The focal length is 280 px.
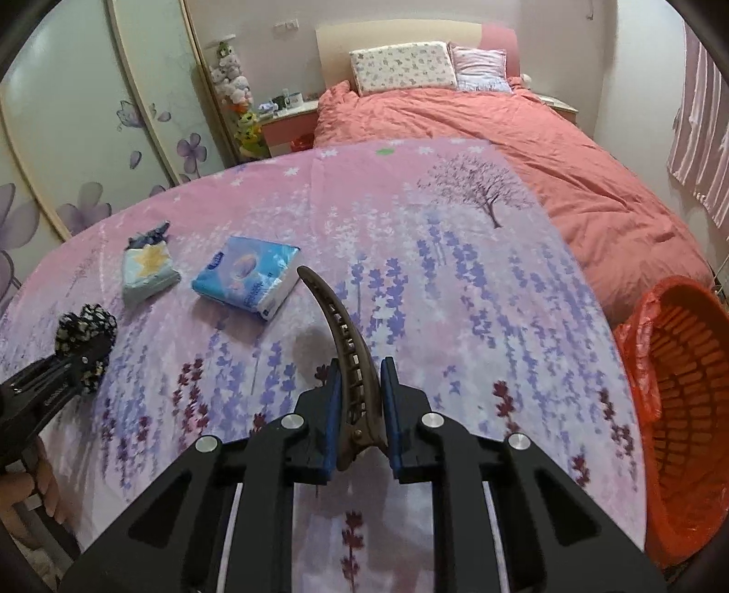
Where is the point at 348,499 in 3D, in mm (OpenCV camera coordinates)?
(-7, 89, 101)

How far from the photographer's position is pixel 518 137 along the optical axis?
88.8 centimetres

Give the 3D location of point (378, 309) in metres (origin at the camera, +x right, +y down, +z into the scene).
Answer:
(0.008, 0.007, 0.163)

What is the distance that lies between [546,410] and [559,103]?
2495 mm

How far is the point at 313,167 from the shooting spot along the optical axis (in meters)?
0.293

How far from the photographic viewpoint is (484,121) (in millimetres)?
1008

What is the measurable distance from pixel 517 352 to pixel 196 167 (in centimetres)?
190.7

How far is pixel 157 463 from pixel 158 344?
8.9cm

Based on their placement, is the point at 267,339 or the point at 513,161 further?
the point at 513,161

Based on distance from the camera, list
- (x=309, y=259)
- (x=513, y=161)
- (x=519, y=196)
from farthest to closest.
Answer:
(x=513, y=161), (x=519, y=196), (x=309, y=259)

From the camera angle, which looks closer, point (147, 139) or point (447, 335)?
point (447, 335)

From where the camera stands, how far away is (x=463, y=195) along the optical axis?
0.741ft

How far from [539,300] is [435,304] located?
6.8cm

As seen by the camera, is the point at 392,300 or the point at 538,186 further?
the point at 538,186

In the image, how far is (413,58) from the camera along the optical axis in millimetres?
1274

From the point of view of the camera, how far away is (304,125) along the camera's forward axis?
1512 millimetres

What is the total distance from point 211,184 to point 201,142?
5.450 feet

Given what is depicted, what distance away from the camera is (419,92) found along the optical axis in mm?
1318

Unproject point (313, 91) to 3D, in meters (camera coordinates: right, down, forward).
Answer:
(-0.352, -1.431, 1.582)

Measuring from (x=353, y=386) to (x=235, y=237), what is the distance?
0.151 meters

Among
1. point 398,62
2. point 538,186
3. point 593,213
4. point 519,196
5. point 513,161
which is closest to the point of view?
point 519,196

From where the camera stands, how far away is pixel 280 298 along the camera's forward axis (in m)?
0.172

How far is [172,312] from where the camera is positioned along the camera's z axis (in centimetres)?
18.5
